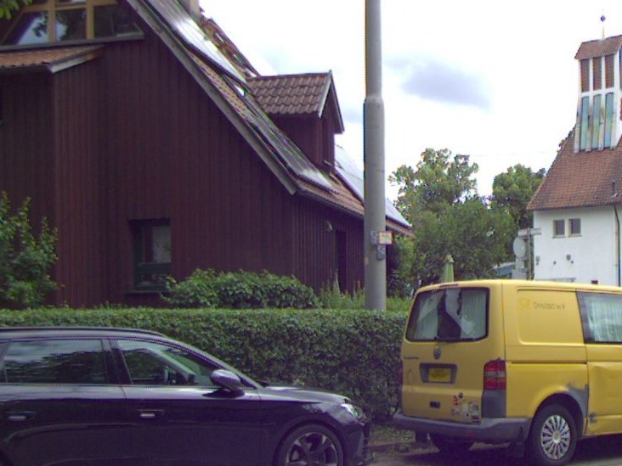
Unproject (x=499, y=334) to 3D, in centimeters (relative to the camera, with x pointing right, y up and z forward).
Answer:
(190, -98, 825)

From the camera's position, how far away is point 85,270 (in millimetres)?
16802

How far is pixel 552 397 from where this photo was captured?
870cm

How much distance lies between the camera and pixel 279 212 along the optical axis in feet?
52.3

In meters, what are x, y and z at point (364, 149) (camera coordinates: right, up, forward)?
(0.84, 1.20, 12.76)

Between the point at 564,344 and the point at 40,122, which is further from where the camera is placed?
the point at 40,122

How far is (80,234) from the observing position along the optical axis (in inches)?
659

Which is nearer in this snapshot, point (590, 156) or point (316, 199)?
point (316, 199)

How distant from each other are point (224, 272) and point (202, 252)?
159 cm

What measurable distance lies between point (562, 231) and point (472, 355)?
47813mm

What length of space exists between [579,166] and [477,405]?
5022 cm

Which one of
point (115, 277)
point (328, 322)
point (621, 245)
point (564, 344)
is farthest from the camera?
point (621, 245)

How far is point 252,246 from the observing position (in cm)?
1607

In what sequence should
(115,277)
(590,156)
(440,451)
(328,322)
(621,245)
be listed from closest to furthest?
(440,451) → (328,322) → (115,277) → (621,245) → (590,156)

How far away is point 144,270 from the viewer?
17.3m

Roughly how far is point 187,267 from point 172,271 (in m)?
1.74

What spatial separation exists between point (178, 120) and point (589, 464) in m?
11.0

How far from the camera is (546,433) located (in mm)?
8407

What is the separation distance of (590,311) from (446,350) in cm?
183

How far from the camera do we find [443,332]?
9999 millimetres

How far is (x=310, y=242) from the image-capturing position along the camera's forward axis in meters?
17.1

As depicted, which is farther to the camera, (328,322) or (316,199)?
(316,199)

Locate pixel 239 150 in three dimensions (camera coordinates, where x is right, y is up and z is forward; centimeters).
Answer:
(-130, 146, 1633)
